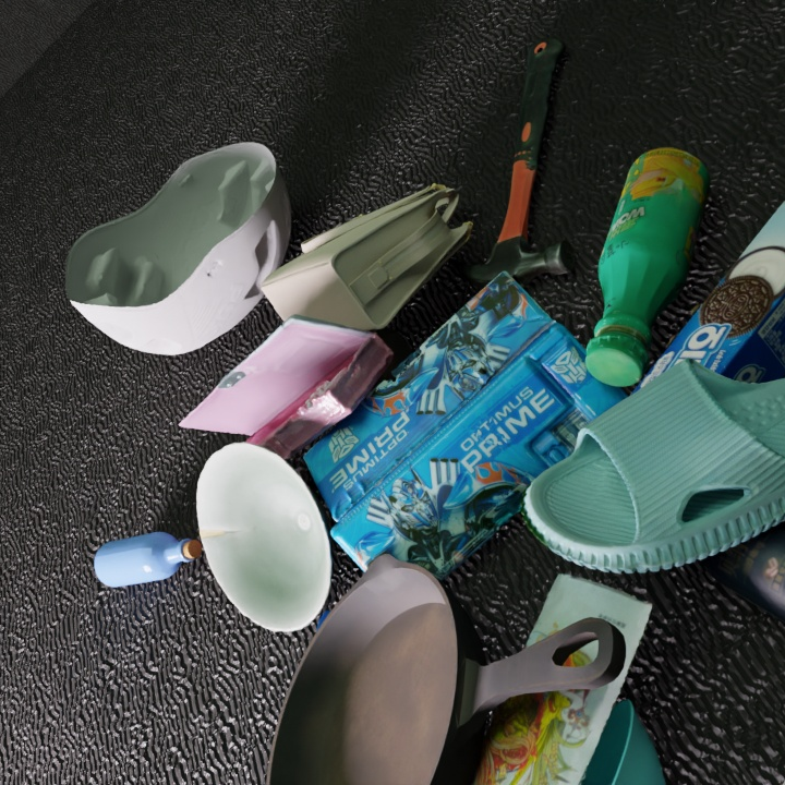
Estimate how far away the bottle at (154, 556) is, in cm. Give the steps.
Opposite edges: (93, 569), (202, 547)
True size parallel to the image plane ≈ 11.2 cm
Size in pixels = √((202 - 93)² + (569 - 547)²) = 111 px
Focal length ≈ 1000 px
Depth = focal length × true size / size in pixels = 1000 × 11.2 / 111 = 100.9 cm
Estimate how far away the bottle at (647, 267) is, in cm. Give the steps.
Opposite edges: (680, 149), (605, 384)
True size parallel to the image plane ≈ 19.0 cm
Size in pixels = √((680 - 605)² + (384 - 149)²) = 247 px
Depth = focal length × true size / size in pixels = 1000 × 19.0 / 247 = 76.9 cm
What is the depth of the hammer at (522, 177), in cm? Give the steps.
Opposite edges: (543, 41), (549, 274)
True size parallel to the image plane ≈ 23.2 cm
Size in pixels = √((549 - 543)² + (274 - 41)²) = 233 px
Depth = focal length × true size / size in pixels = 1000 × 23.2 / 233 = 99.6 cm
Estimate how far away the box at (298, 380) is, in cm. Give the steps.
Opposite edges: (180, 425), (391, 353)
True size parallel to the image plane ≈ 20.4 cm
Size in pixels = √((391 - 180)² + (425 - 353)²) = 223 px
Depth = focal length × true size / size in pixels = 1000 × 20.4 / 223 = 91.5 cm
